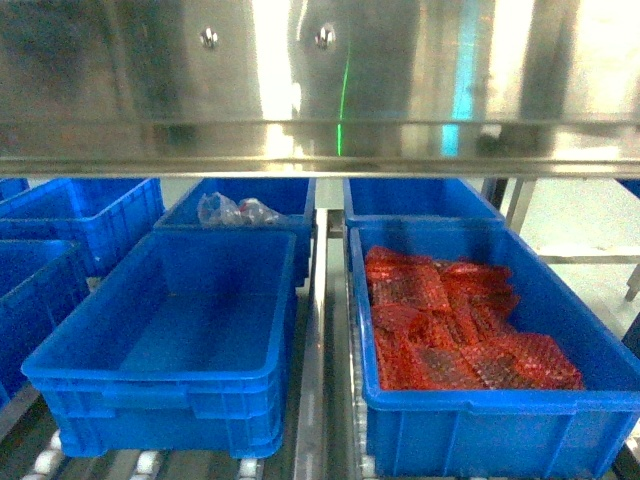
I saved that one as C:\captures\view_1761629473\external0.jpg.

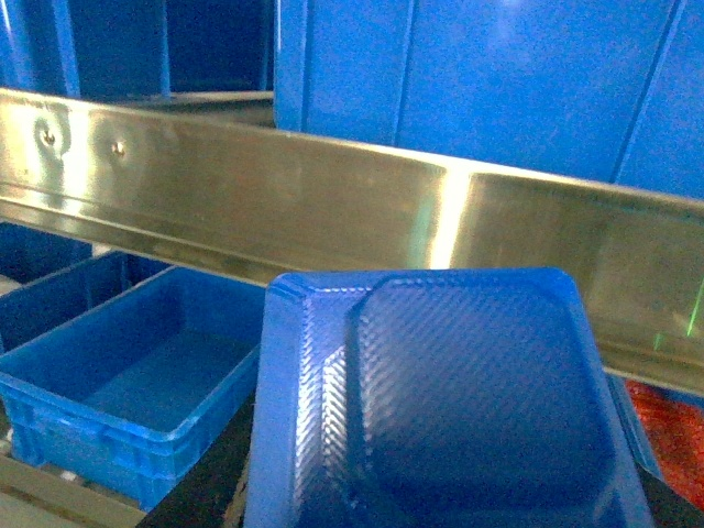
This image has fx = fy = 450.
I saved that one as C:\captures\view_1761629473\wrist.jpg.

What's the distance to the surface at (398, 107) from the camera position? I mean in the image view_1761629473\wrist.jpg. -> 26.0 centimetres
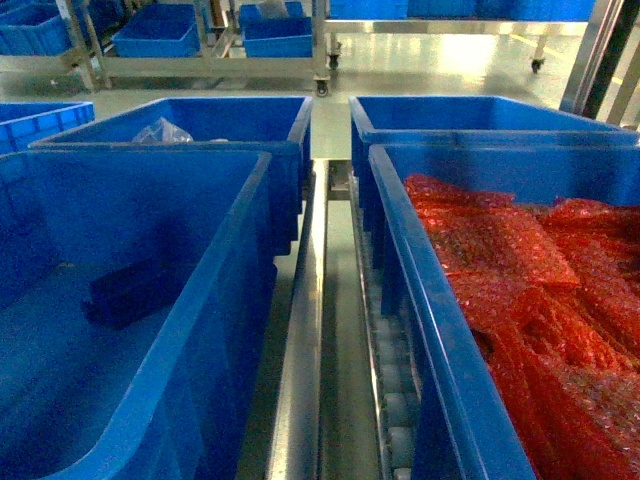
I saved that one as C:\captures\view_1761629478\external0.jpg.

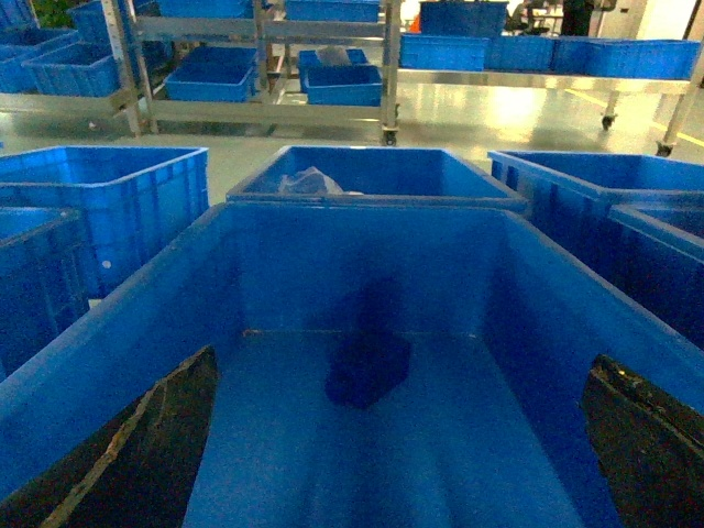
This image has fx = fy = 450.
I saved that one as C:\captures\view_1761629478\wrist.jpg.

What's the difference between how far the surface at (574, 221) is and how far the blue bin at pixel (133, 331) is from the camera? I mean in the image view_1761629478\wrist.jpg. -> 32.0 centimetres
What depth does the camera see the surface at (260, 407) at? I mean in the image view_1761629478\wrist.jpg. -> 41.9 centimetres
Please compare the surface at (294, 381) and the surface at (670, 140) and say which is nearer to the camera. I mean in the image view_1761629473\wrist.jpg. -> The surface at (294, 381)
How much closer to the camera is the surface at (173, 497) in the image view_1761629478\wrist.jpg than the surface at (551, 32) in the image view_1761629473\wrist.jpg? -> 14.6 centimetres
